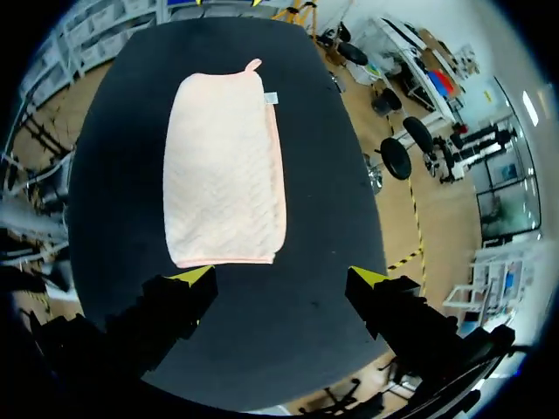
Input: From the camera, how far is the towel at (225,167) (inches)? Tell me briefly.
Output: From the viewpoint of this photo, the towel at (225,167) is 10.7 inches away.
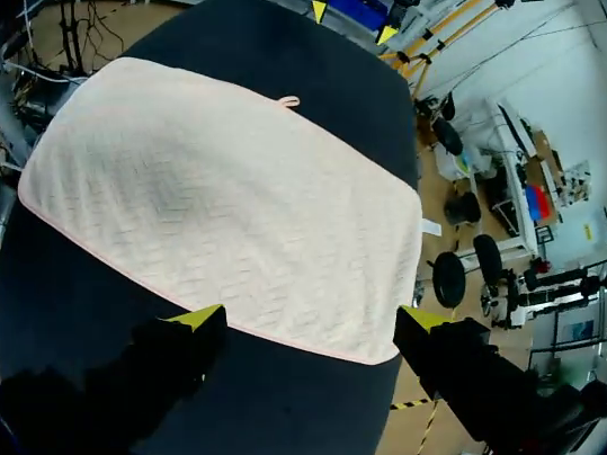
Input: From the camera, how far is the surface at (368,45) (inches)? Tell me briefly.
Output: From the viewpoint of this photo, the surface at (368,45) is 57.6 inches away.
